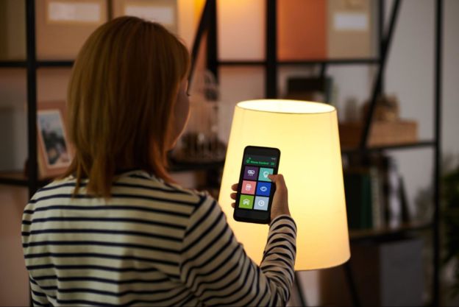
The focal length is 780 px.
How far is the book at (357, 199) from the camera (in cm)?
341.6
